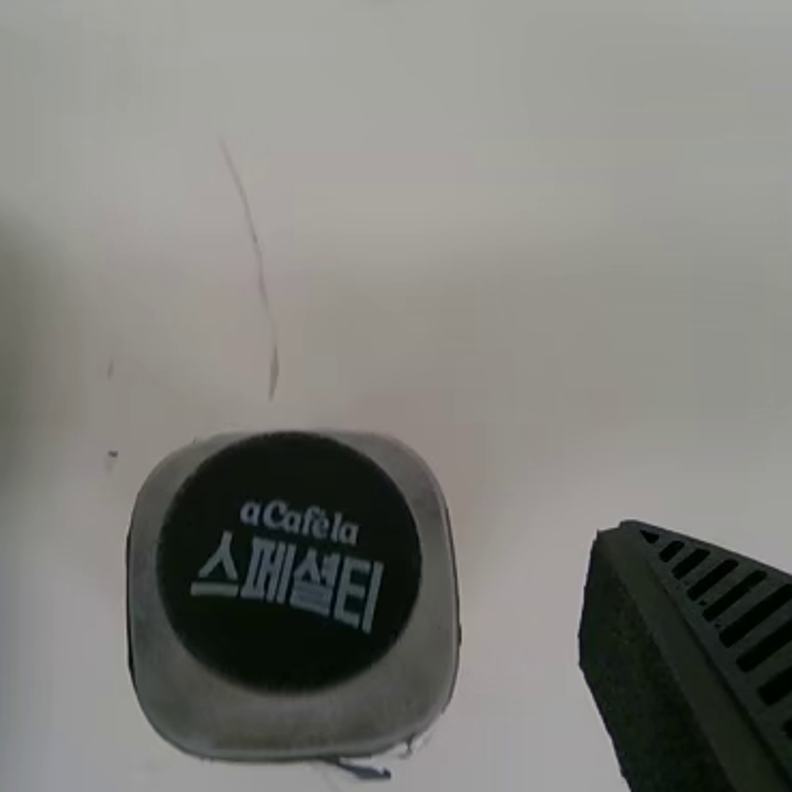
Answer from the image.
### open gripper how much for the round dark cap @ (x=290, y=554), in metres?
0.038 m

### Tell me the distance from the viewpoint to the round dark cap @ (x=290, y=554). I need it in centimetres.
12.0 cm

